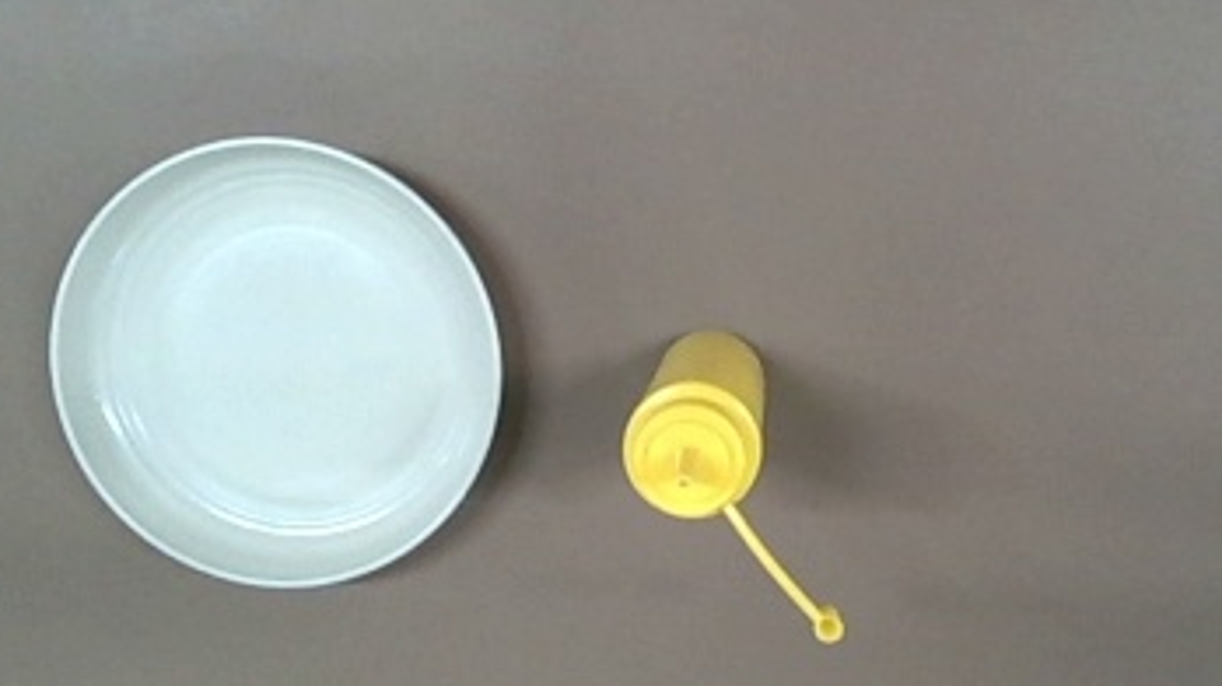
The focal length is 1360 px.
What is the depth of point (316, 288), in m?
0.599
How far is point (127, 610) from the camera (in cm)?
62.6
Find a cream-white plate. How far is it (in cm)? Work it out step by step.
Pixel: (278, 365)
Endpoints: (56, 300), (494, 425)
Size in the image = √((494 - 56)² + (425 - 300)²) = 455 px
True size ≈ 19.8 cm
Depth = focal length · true size / size in the image = 1360 · 19.8 / 455 = 59.2 cm
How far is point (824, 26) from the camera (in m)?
0.584
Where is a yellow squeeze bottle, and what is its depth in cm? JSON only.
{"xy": [698, 425], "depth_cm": 44.9}
